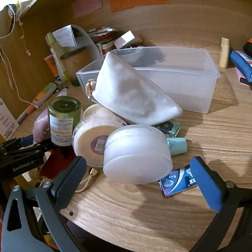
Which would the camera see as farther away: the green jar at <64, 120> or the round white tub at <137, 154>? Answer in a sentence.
That would be the green jar.
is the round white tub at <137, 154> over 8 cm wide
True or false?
False
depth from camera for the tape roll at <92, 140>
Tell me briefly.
12.4 cm.
